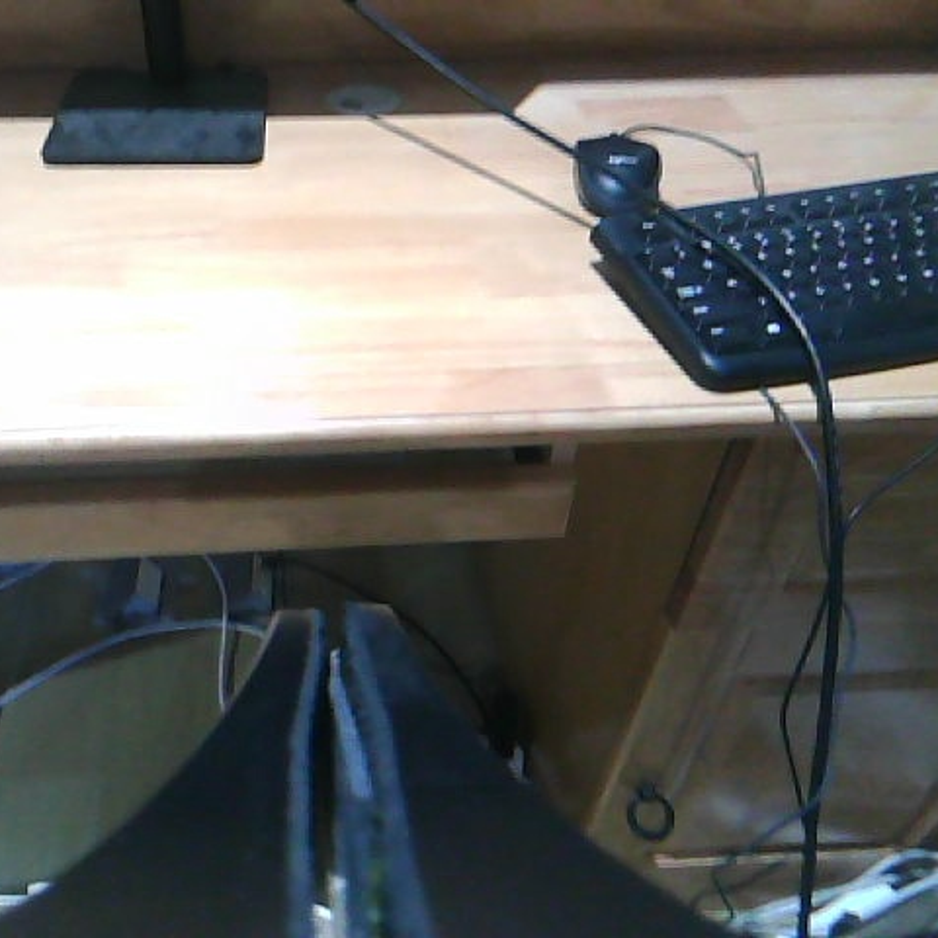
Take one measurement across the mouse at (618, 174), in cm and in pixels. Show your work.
Physical span ≈ 6.1 cm
Opposite edges: (575, 174), (659, 174)
Span in pixels = 659 - 575 = 84 px
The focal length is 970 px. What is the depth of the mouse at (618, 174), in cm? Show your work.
Distance = focal length × physical span / span in pixels = 970 × 6.1 / 84 = 70.4 cm
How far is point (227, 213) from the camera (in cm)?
72.2
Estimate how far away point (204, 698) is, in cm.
131.0
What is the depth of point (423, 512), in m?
0.608
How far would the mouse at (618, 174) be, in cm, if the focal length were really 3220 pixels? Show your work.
Distance = focal length × physical span / span in pixels = 3220 × 6.1 / 84 = 233.8 cm
